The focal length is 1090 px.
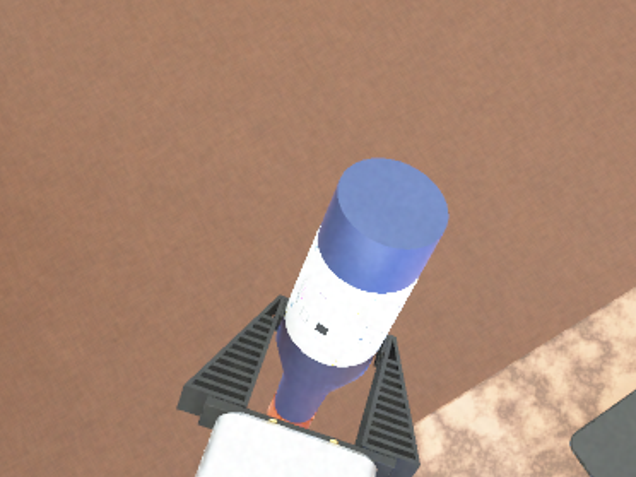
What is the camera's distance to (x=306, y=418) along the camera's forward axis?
716mm

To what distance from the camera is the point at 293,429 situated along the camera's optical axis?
584mm

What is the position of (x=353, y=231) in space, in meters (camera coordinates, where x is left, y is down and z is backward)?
(-0.018, -0.003, -0.550)

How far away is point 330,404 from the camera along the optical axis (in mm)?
1503

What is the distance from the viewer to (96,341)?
159.3cm

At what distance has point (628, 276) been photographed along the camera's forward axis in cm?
147.7

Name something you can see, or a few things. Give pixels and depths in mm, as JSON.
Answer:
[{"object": "bottle", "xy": [354, 281], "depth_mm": 572}]

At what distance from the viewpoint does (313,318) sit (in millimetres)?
611

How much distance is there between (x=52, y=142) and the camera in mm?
1697

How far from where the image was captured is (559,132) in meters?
1.557

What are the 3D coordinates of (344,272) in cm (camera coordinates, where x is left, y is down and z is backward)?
(-1.4, 1.8, -57.2)
